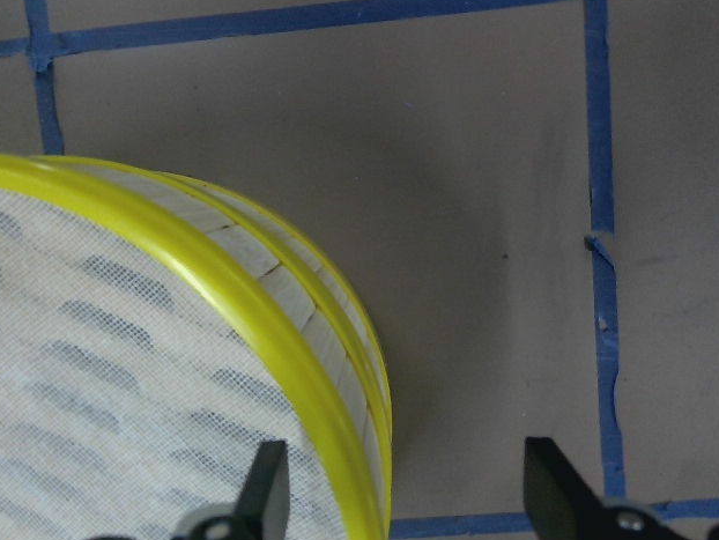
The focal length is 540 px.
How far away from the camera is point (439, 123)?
233 mm

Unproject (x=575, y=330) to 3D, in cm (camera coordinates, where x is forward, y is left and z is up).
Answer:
(24.1, -9.7, -2.7)

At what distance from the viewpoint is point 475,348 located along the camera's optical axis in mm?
245

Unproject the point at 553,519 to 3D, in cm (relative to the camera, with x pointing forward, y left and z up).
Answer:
(12.8, -4.6, -6.0)

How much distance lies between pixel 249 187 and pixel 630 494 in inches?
8.91

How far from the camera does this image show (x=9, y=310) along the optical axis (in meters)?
0.160

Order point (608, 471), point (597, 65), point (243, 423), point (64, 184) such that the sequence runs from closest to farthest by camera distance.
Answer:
point (64, 184)
point (243, 423)
point (597, 65)
point (608, 471)

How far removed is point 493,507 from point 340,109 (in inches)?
7.75

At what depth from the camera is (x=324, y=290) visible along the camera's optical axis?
172mm

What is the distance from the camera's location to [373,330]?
0.799 ft

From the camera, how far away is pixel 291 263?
0.161 metres

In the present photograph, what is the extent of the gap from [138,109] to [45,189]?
130 millimetres

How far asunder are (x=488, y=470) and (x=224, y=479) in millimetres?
140

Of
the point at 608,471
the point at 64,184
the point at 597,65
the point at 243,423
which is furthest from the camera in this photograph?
the point at 608,471

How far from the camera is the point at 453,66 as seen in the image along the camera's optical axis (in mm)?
230

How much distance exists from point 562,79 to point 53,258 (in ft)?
0.672

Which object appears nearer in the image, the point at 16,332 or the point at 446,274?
the point at 16,332

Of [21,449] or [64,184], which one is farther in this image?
[21,449]

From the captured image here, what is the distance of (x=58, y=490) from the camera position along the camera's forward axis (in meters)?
0.168

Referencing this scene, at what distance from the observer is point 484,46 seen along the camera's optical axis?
228 millimetres

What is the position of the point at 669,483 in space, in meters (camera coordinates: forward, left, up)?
(0.248, -0.145, -0.100)

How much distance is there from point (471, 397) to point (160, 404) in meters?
0.142

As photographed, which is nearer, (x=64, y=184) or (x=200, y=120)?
(x=64, y=184)
